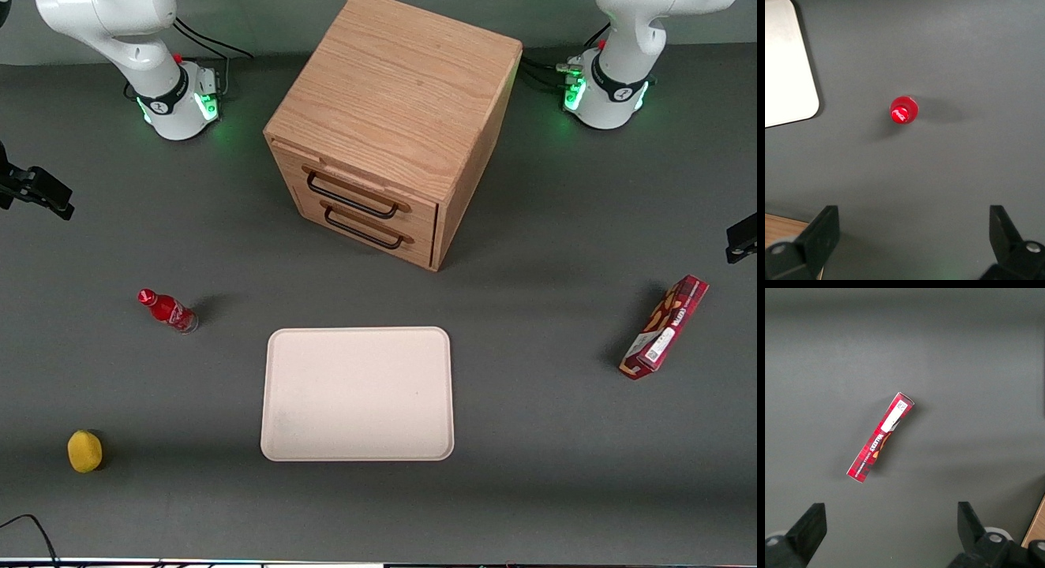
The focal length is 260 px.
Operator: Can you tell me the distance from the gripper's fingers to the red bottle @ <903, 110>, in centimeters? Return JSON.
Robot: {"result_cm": 27.8}
